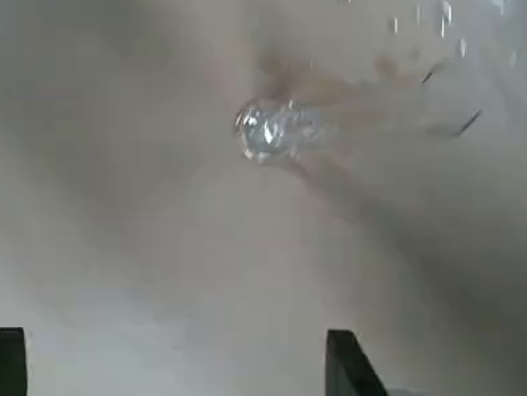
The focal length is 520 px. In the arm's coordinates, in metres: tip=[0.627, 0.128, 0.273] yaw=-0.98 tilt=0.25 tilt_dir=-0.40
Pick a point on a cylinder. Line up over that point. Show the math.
Cylinder: pixel (269, 127)
Going straight down, the gripper lands at: (131, 234)
Offset right in the picture ≈ 0.120 m
Offset up in the picture ≈ 0.092 m
Picture right, in the arm's axes = (cos(yaw), sin(yaw)) = (cos(-0.98), sin(-0.98)) = (0.557, -0.830)
Picture up, in the arm's axes = (-sin(yaw), cos(yaw)) = (0.830, 0.557)
Move = offset right · picture right + offset up · picture up = 0.120 · (0.557, -0.830) + 0.092 · (0.830, 0.557) = (0.143, -0.048) m
New position = tip + move = (0.627, 0.128) + (0.143, -0.048) = (0.770, 0.080) m
Distance to move = √(0.143² + (-0.048)²) = 0.151 m
Lined up before the move (within 0.02 m)? 0.151 ≥ 0.02, so no
